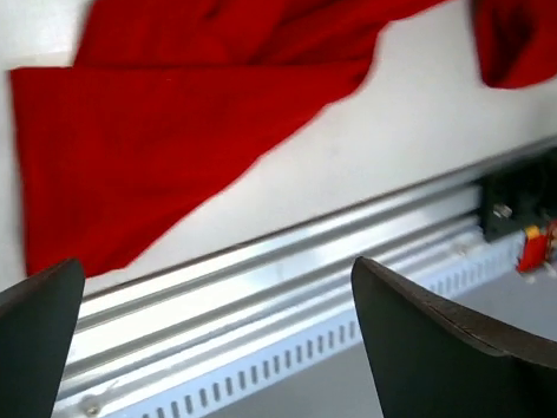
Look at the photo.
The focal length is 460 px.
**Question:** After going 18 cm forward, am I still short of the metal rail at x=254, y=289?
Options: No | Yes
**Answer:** No

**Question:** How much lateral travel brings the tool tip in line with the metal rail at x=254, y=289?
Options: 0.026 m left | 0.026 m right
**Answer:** 0.026 m right

